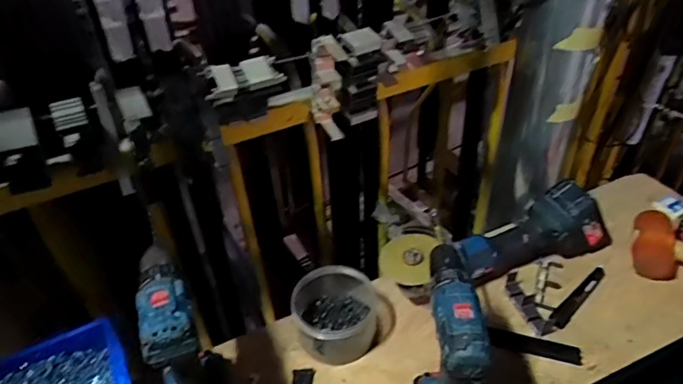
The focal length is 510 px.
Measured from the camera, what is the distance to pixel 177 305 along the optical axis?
502mm

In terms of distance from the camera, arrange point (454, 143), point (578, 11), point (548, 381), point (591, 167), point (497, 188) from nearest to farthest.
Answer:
point (548, 381)
point (578, 11)
point (591, 167)
point (497, 188)
point (454, 143)

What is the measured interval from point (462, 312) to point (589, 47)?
1.482ft

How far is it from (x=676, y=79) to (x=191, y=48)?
100.3cm

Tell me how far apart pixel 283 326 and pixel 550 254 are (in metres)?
0.428

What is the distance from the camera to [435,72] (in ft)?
2.773

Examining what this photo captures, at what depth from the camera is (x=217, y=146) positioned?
2.309ft

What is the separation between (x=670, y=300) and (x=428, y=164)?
4.817 ft

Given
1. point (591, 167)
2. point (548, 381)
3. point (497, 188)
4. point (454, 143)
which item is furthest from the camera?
point (454, 143)

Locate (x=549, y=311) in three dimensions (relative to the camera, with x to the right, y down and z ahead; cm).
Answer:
(30.0, 17.3, 73.0)

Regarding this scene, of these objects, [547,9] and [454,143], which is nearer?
[547,9]

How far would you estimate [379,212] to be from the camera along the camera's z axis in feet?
3.306

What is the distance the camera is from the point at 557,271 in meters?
0.784

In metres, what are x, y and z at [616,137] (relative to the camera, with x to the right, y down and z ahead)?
(0.629, -0.125, 1.153)

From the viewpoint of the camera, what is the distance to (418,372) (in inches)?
25.58

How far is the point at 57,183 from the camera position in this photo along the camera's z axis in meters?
0.680

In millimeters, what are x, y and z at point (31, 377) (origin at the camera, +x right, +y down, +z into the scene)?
(-382, 230, 624)

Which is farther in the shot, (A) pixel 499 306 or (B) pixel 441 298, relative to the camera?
(A) pixel 499 306

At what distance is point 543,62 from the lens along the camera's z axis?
0.699m

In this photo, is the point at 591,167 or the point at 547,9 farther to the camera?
the point at 591,167

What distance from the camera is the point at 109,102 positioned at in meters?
0.621

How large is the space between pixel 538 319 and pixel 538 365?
0.068 m

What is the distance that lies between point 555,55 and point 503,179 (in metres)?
0.615
